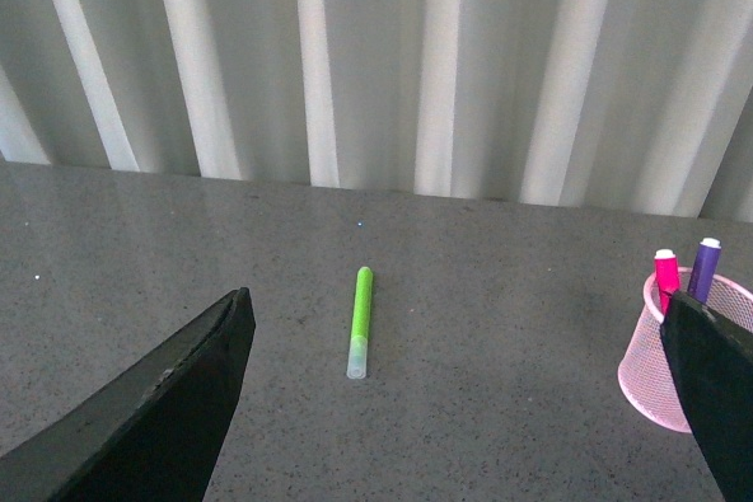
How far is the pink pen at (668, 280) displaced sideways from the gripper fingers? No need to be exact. 176 millimeters to the right
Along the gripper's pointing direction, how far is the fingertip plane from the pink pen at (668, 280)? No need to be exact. 204 millimeters
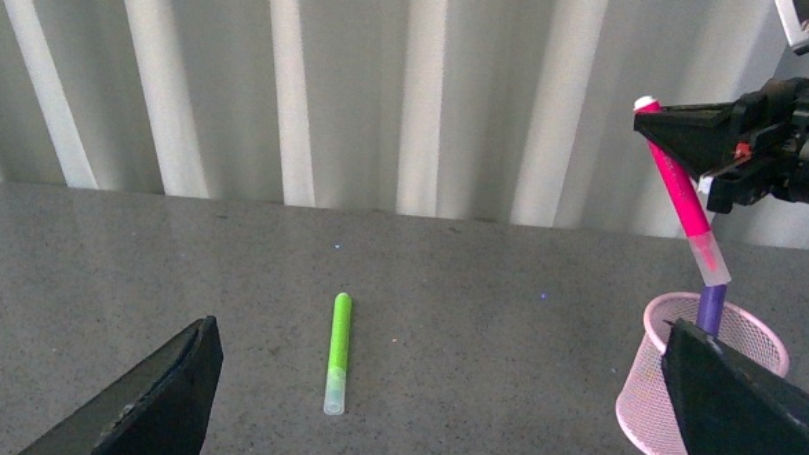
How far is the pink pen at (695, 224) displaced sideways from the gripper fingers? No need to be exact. 183 millimeters to the right
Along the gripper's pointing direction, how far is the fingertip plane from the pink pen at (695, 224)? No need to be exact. 216 millimeters
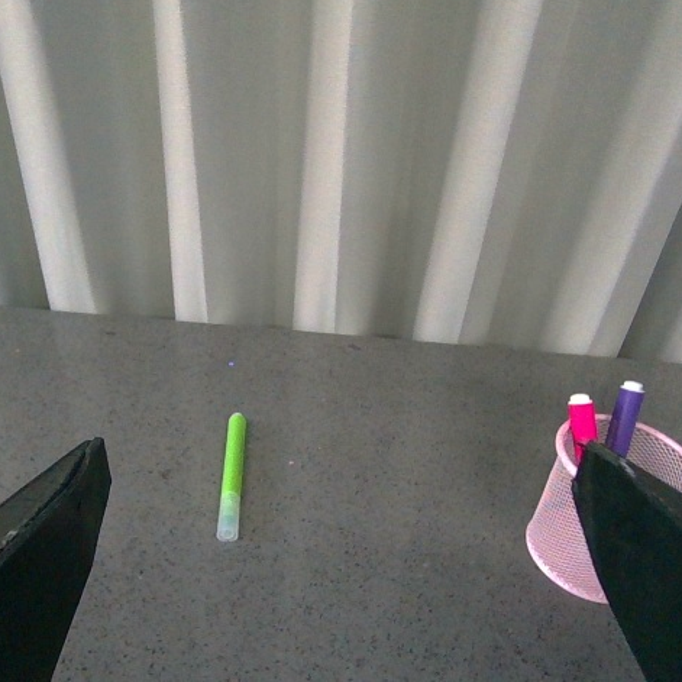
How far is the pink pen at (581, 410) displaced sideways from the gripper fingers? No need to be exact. 172 millimeters to the right
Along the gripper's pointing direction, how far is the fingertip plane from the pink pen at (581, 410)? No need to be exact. 204 millimeters
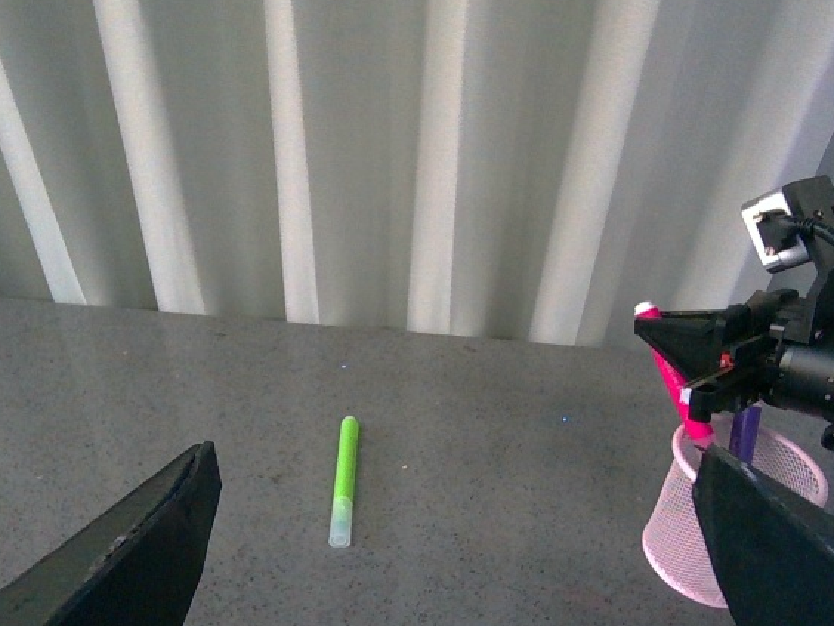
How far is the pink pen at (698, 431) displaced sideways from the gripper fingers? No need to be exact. 168 millimeters to the right
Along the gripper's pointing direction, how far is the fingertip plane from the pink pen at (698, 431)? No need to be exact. 195 millimeters
